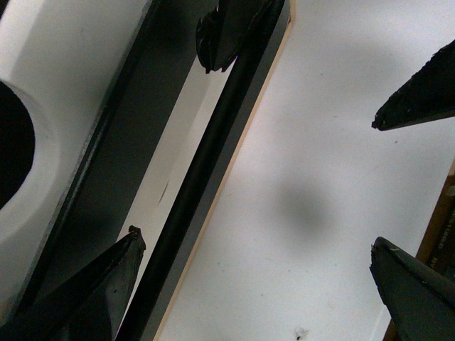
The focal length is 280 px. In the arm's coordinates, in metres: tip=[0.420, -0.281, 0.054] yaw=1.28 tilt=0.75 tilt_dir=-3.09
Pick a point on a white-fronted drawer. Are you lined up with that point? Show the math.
White-fronted drawer: at (64, 71)
Going straight down, the gripper lands at: (284, 229)
Error right in the picture ≈ -0.038 m
Error up in the picture ≈ 0.041 m
Picture right, in the arm's axes = (cos(yaw), sin(yaw)) = (cos(1.28), sin(1.28)) = (0.287, 0.958)
Picture up, in the arm's axes = (-sin(yaw), cos(yaw)) = (-0.958, 0.287)
Move = error right × picture right + error up × picture up = -0.038 × (0.287, 0.958) + 0.041 × (-0.958, 0.287) = (-0.050, -0.025) m
New position = tip + move = (0.420, -0.281) + (-0.050, -0.025) = (0.370, -0.306) m
Distance to move = √((-0.050)² + (-0.025)²) = 0.056 m
Lined up (within 0.02 m)? 0.056 ≥ 0.02, so no
